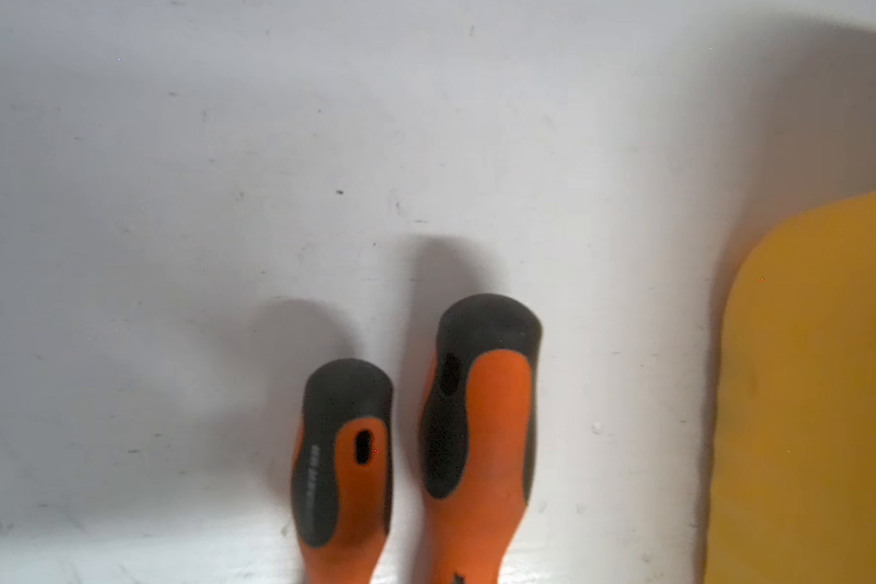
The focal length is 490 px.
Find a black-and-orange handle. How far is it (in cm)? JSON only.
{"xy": [481, 390], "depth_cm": 11.2}
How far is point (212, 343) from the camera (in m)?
0.122
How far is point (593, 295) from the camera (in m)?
0.148
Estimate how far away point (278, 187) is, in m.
0.124
